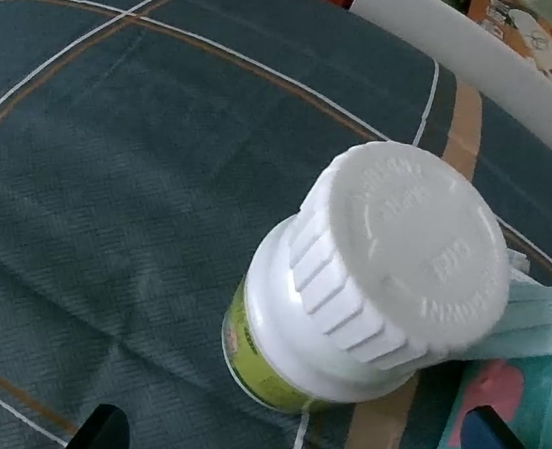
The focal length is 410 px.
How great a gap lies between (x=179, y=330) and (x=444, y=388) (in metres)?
0.125

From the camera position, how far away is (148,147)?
0.597 feet

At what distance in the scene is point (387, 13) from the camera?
34.1 cm

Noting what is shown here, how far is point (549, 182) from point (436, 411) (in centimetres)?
23.3

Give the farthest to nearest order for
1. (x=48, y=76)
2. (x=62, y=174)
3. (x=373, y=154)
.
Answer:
1. (x=48, y=76)
2. (x=62, y=174)
3. (x=373, y=154)

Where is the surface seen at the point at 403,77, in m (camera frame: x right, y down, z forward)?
(0.092, -0.112, 0.276)

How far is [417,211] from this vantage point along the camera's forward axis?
0.082 m

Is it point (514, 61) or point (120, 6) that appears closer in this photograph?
point (120, 6)

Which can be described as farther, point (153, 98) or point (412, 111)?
point (412, 111)

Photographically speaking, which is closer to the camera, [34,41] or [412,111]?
[34,41]

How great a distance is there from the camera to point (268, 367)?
0.347ft

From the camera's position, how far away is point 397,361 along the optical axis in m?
0.074

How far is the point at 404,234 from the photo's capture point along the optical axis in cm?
7.8

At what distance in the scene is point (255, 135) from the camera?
0.665ft

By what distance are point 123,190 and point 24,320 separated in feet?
0.226

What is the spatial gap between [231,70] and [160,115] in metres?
0.055

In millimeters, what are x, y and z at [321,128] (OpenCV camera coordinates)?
(24, -54, 219)

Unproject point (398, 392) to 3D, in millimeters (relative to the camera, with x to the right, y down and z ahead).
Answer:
(54, 73, 162)

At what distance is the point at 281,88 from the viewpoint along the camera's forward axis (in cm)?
22.7

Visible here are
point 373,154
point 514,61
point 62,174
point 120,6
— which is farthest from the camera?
point 514,61

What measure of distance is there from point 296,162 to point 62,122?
4.69 inches

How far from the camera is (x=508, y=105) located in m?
0.342

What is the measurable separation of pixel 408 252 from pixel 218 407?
102 mm
